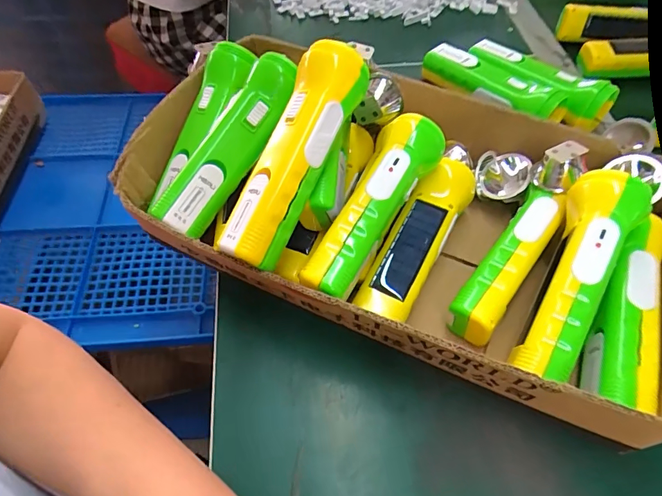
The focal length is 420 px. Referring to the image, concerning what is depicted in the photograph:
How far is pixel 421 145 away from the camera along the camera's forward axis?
32.9 centimetres

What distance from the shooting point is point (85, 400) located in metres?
0.25

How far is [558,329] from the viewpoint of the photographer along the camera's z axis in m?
0.28

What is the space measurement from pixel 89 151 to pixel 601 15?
79.6 centimetres

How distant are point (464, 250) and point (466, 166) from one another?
0.248 feet

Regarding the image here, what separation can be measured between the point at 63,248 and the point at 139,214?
1.210 ft

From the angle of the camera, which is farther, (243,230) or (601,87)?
(601,87)

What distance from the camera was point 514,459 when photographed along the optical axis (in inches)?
11.18

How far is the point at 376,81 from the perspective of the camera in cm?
35.4

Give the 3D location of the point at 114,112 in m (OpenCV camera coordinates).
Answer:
(-0.390, -0.243, 0.758)

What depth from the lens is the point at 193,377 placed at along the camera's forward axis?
79.8cm

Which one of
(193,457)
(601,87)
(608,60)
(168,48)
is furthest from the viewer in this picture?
(168,48)

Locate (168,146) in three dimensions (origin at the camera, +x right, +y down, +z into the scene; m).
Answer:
(-0.151, -0.094, 0.391)

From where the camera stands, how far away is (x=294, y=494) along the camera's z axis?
0.893 ft

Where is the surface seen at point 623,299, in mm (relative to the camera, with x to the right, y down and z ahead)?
(204, 36, 299)

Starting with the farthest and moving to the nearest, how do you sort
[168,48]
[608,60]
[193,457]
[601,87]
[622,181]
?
[168,48] > [608,60] > [601,87] > [622,181] > [193,457]

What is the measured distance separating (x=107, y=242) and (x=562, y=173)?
1.900 feet

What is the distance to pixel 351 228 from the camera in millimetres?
297

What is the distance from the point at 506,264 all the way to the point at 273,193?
17.9 centimetres

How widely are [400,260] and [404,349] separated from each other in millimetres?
70

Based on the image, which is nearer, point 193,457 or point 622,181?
point 193,457

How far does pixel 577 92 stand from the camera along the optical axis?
0.44 metres
